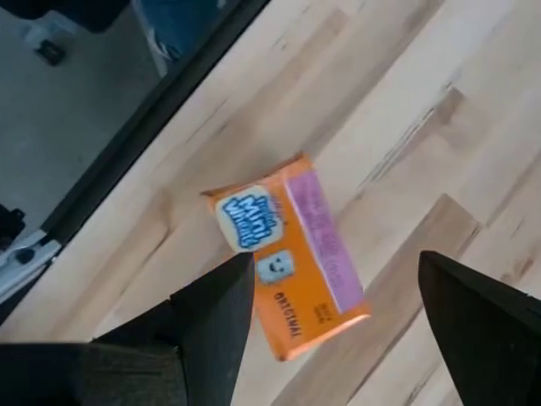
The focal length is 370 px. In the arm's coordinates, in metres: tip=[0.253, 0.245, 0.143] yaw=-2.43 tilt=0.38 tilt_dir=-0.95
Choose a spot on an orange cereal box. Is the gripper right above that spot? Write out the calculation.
Orange cereal box: pixel (286, 256)
Going straight down, the gripper lands at: (331, 253)
Error right in the image ≈ -0.017 m
Error up in the image ≈ 0.000 m
Image right, in the arm's axes = (cos(yaw), sin(yaw)) = (cos(-2.43), sin(-2.43)) = (-0.757, -0.653)
Image up, in the arm's axes = (-sin(yaw), cos(yaw)) = (0.653, -0.757)
Move = error right × image right + error up × image up = -0.017 × (-0.757, -0.653) + 0.000 × (0.653, -0.757) = (0.013, 0.011) m
Target = tip + move = (0.253, 0.245) + (0.013, 0.011) = (0.266, 0.256) m
Distance to move = √(0.013² + 0.011²) = 0.017 m
Lined up (within 0.02 m)? 0.017 < 0.02, so yes
